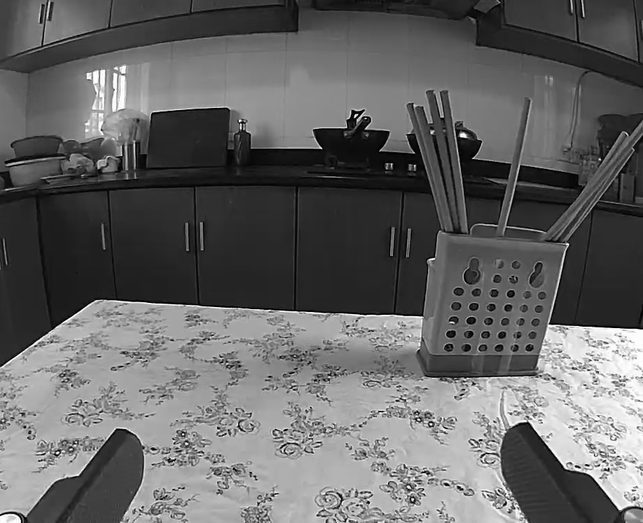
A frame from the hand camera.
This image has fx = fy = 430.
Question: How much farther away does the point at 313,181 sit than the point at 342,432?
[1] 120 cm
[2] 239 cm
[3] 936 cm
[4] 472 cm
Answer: 1

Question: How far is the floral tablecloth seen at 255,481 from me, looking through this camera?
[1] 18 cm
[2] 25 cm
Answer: 2

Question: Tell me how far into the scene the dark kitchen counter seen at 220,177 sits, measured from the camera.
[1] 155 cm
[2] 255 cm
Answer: 1

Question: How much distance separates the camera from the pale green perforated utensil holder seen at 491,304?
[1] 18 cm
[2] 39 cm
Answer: 2

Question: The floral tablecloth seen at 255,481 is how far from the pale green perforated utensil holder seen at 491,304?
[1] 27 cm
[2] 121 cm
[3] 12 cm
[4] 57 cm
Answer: 1

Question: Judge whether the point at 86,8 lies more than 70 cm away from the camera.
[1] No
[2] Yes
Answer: 2

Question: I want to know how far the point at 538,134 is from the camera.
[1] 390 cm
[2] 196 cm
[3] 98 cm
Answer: 2

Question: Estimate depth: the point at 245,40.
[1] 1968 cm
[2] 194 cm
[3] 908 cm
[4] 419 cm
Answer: 2

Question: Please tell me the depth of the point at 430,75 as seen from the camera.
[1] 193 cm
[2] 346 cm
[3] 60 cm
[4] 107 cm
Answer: 1

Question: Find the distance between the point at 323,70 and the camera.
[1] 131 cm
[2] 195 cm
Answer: 2

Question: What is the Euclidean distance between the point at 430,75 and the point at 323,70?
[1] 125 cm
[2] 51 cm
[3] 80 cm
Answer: 2

